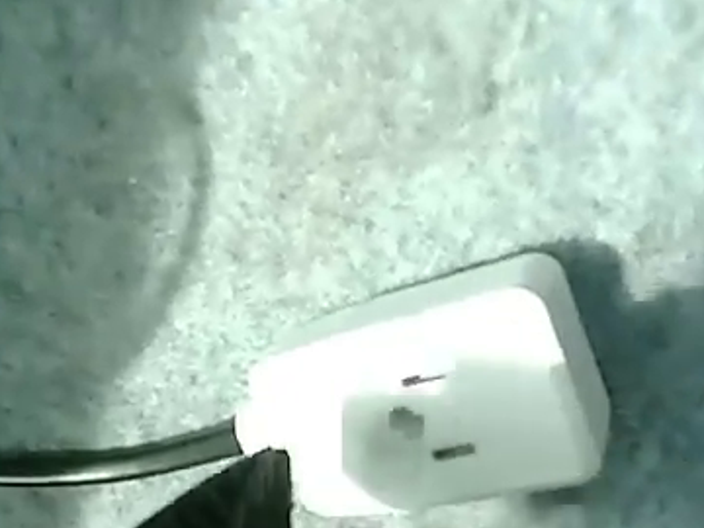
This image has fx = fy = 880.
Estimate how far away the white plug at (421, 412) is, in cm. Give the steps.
Physical span ≈ 3.3 cm
Endpoints: (387, 295), (447, 502)
Apparent span = sqrt((447 - 387)^2 + (502 - 295)^2) = 216 px
Distance = focal length * physical span / apparent span = 880 * 3.3 / 216 = 13.4 cm
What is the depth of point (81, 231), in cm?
15.2
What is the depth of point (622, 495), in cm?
15.1
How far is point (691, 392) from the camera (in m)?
0.143
